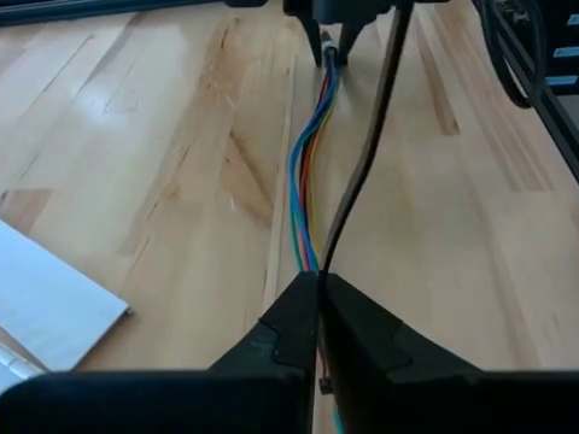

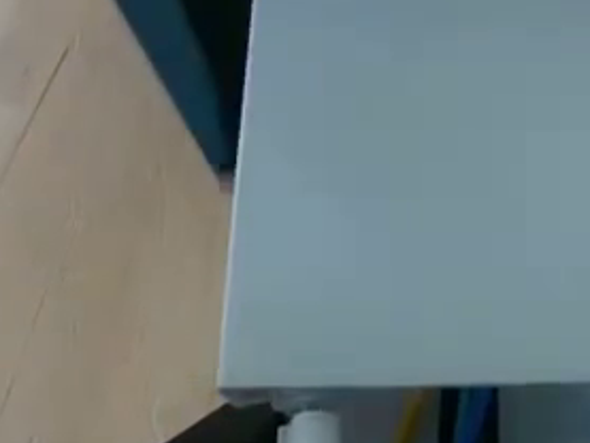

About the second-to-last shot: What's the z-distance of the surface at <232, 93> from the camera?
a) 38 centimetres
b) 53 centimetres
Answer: a) 38 centimetres
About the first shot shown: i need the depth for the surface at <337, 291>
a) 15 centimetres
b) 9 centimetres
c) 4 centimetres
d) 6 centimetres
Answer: b) 9 centimetres
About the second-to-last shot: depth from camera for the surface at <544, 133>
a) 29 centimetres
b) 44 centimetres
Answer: a) 29 centimetres
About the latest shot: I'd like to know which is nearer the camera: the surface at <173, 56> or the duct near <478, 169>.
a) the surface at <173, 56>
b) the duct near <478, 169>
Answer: b) the duct near <478, 169>
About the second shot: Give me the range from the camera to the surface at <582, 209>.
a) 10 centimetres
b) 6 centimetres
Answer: b) 6 centimetres
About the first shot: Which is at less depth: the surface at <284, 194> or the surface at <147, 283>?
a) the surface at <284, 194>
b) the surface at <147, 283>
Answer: b) the surface at <147, 283>
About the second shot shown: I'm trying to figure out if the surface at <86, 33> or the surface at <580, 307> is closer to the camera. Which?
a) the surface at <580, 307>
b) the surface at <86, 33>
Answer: a) the surface at <580, 307>
